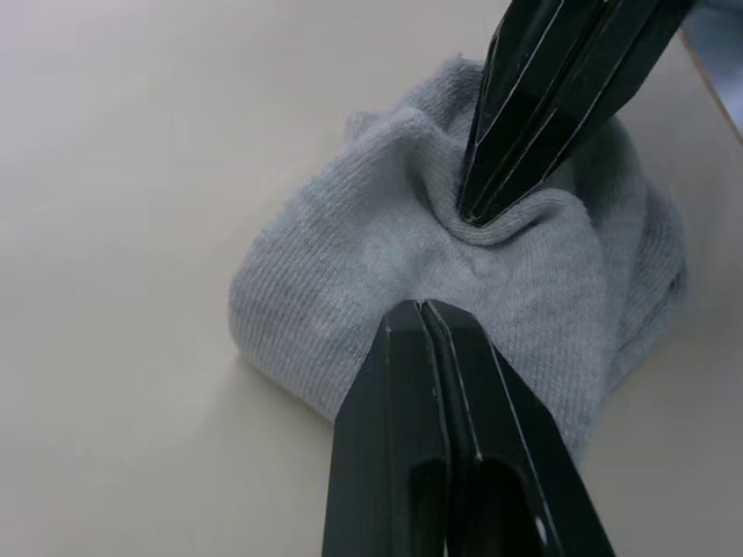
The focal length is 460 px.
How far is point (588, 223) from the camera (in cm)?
10.4
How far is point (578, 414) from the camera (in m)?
0.081
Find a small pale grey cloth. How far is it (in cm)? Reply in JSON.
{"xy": [571, 279], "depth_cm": 9.5}
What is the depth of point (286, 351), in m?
0.089
